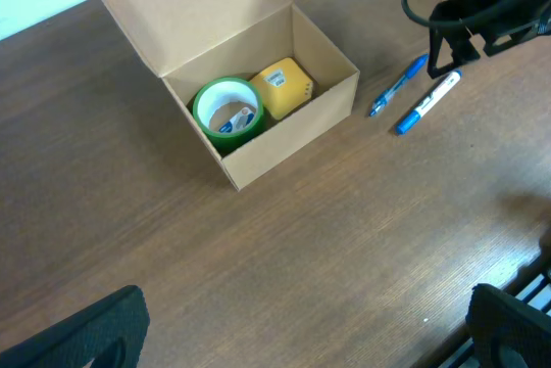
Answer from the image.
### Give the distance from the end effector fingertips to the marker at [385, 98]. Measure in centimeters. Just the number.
42.6

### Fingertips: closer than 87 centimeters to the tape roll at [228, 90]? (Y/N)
Y

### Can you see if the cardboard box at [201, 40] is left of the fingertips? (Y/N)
Y

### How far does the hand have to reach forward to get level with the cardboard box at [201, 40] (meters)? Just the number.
0.357

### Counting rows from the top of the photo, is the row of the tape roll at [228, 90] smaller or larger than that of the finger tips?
smaller

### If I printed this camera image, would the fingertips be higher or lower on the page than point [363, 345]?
higher

